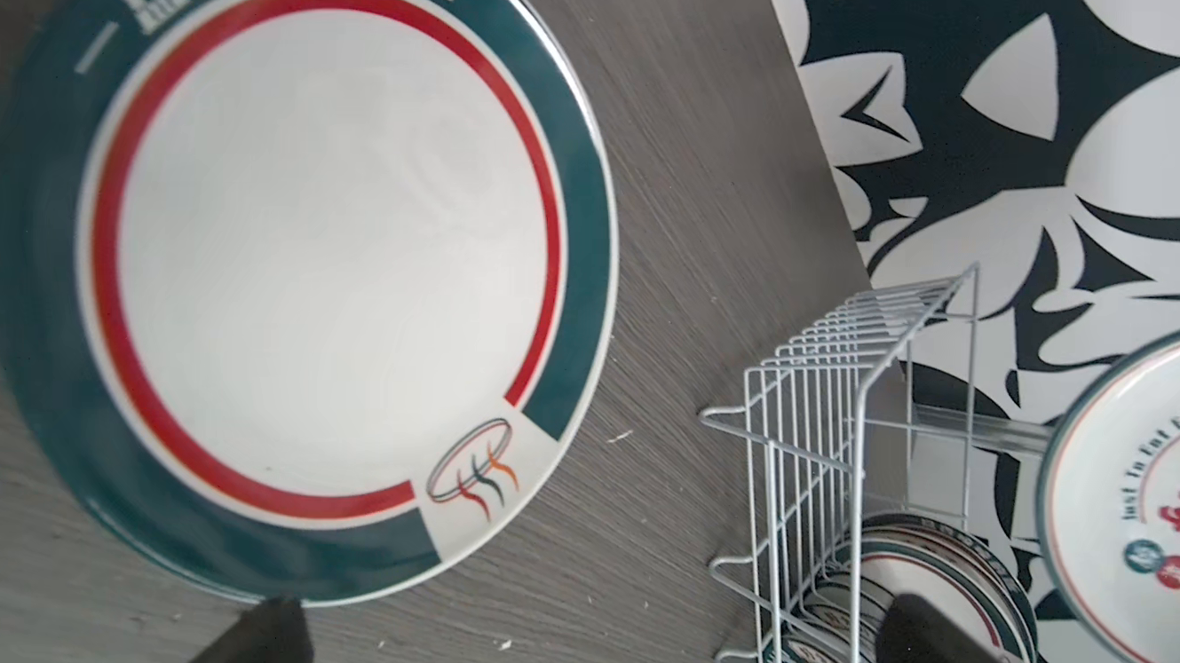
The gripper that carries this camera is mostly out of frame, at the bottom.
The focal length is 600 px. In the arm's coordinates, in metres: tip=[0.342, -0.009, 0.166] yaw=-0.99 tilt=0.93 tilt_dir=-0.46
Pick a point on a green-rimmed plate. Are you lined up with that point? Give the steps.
Green-rimmed plate: at (294, 222)
Where the gripper would land if it went straight down: (276, 473)
Error right in the image: about 0.007 m
Error up in the image: about 0.067 m
Image right, in the arm's axes = (cos(yaw), sin(yaw)) = (cos(-0.99), sin(-0.99)) = (0.549, -0.836)
Image up, in the arm's axes = (-sin(yaw), cos(yaw)) = (0.836, 0.549)
Move = error right * image right + error up * image up = 0.007 * (0.549, -0.836) + 0.067 * (0.836, 0.549) = (0.060, 0.031) m
Goal = tip + move = (0.342, -0.009) + (0.060, 0.031) = (0.402, 0.022) m
Distance to move = sqrt(0.060^2 + 0.031^2) = 0.068 m
Lined up (within 0.02 m)? 0.068 >= 0.02, so no
